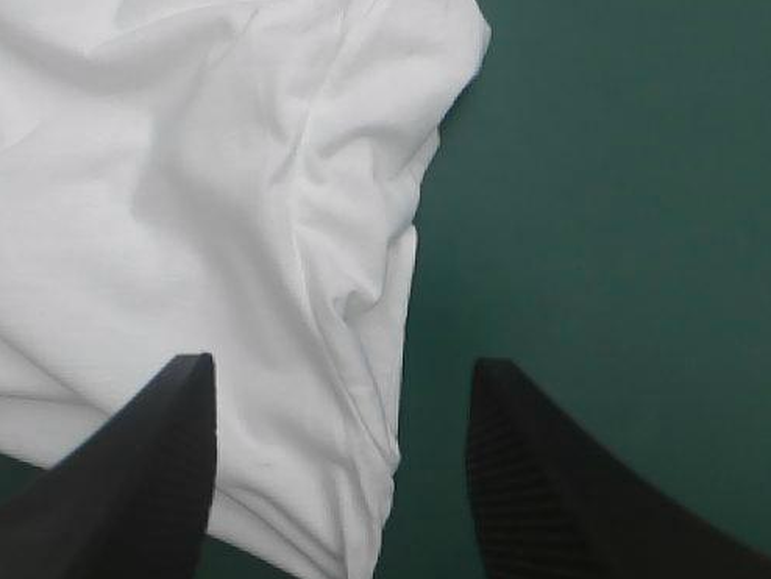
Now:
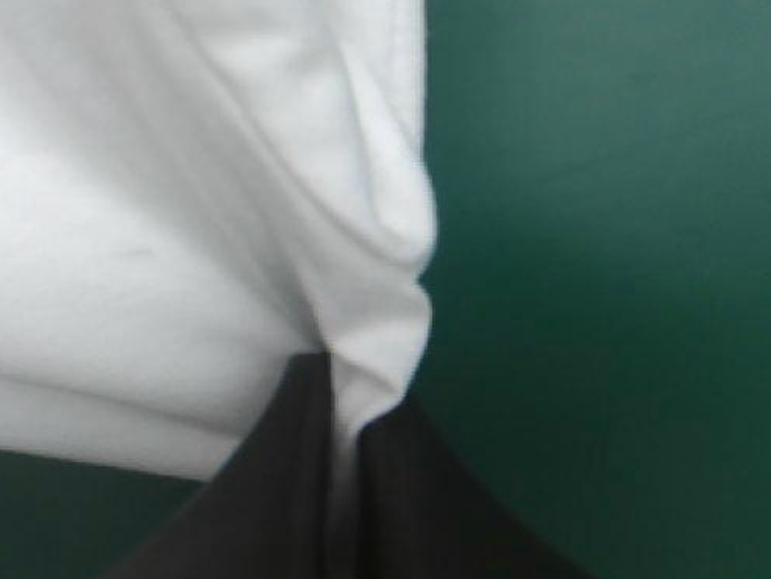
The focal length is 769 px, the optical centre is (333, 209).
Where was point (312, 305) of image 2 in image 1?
[362, 493]
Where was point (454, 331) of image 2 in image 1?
[412, 518]
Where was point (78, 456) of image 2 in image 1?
[249, 543]
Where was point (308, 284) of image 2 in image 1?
[362, 485]
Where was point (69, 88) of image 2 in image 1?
[289, 393]
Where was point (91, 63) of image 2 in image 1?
[299, 386]
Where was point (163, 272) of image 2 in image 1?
[306, 470]
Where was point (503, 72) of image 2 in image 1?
[444, 420]
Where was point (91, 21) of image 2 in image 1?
[304, 372]
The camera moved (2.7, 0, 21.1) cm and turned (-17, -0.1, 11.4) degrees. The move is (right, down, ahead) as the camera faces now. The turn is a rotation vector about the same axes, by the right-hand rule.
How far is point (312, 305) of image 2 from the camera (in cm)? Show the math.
Same point in image 1: (362, 493)
Lens distortion: small
Without the rotation = (362, 493) rotated by (17, 0.1, -11.4) degrees = (392, 244)
Parallax in x = 392 - 312 = 80 px
Pixels from centre = 392 - 333 = 59 px
Depth = (focal length × move right - pixels from centre × move ahead) / parallax = (769 × 2.7 - 59 × 21.1) / 80 = (2076.3 - 1244.9) / 80 = 831.4 / 80 = 10.4 cm
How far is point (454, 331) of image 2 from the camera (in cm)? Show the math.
Same point in image 1: (412, 518)
Lens distortion: small
Without the rotation = (412, 518) rotated by (17, 0.1, -11.4) degrees = (442, 256)
Parallax in y = 256 - 331 = -75 px
Pixels from centre = 256 - 209 = 47 px
Depth = (focal length × move down - pixels from centre × move ahead) / parallax = (769 × 0 - 47 × 21.1) / (-75) = (0 - 991.7) / (-75) = -991.7 / (-75) = 13.2 cm
